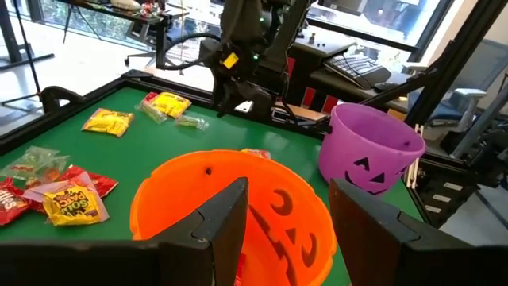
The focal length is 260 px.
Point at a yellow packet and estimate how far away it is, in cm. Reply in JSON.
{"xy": [170, 103], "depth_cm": 60.7}
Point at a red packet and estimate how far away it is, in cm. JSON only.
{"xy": [13, 202], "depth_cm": 31.0}
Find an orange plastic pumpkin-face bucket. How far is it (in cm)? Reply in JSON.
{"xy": [286, 206], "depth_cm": 29.8}
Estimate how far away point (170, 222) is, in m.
0.275
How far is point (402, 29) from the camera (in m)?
3.135
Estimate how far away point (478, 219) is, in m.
1.991
